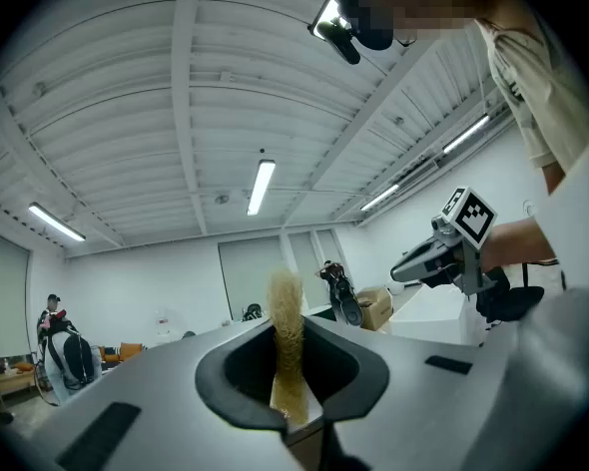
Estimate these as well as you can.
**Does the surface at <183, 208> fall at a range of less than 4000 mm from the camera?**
yep

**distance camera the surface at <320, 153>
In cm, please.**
~213.8 cm

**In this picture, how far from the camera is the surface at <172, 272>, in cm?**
~254.9 cm

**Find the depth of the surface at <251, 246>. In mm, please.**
~3653 mm

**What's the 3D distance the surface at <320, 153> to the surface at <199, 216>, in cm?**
~223.9 cm

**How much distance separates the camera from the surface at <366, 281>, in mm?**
~4535 mm

